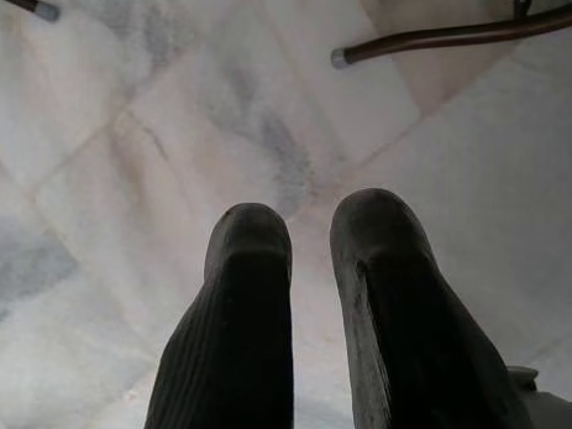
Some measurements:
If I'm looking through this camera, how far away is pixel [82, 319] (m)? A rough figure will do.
Close to 0.77 m.

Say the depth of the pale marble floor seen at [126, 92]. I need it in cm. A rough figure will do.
Somewhere near 76 cm.

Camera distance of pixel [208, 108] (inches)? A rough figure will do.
Approximately 29 in.

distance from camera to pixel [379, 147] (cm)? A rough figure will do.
The camera is 70 cm from pixel [379, 147].

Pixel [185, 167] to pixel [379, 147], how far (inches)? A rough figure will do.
Somewhere around 11 in.

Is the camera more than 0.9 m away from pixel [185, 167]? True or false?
false

